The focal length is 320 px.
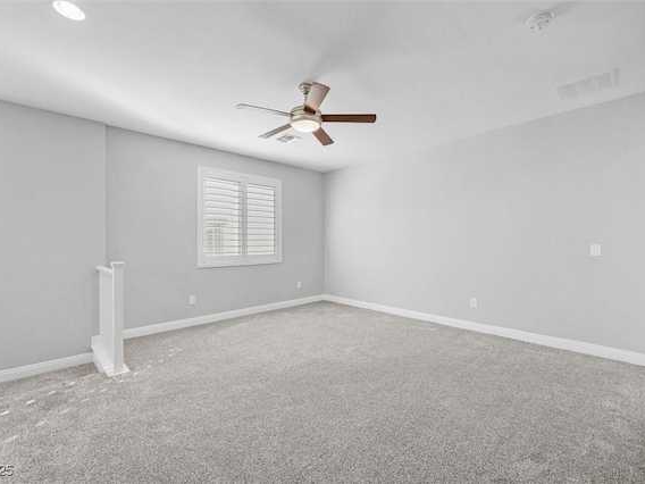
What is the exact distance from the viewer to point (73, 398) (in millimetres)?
2418

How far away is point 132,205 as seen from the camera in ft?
12.9

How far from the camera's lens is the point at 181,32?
82.2 inches

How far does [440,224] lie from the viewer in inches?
186

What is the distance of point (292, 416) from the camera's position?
2.20 meters

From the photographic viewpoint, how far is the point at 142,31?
205cm

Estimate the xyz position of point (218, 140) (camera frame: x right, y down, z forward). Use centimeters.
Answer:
(-141, -137, 429)

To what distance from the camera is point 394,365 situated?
313 cm

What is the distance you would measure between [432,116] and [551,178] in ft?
5.02

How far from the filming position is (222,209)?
191 inches

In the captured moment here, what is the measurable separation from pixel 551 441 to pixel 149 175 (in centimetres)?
466

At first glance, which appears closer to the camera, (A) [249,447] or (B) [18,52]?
(A) [249,447]

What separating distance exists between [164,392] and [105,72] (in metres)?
2.61

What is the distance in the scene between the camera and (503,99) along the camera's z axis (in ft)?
10.6

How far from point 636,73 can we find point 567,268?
1.90 meters

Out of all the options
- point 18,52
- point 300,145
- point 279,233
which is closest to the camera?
point 18,52

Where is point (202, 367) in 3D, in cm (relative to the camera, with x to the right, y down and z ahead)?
(-116, 121, 304)

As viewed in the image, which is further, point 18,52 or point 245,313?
point 245,313

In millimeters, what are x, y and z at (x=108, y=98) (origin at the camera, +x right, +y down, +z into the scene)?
(-2022, -1353, 2959)

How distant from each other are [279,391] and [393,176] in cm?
384

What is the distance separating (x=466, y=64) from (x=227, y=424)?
10.4ft

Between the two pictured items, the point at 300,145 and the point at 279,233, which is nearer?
the point at 300,145

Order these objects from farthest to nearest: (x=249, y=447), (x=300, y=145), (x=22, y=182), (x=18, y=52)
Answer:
(x=300, y=145), (x=22, y=182), (x=18, y=52), (x=249, y=447)
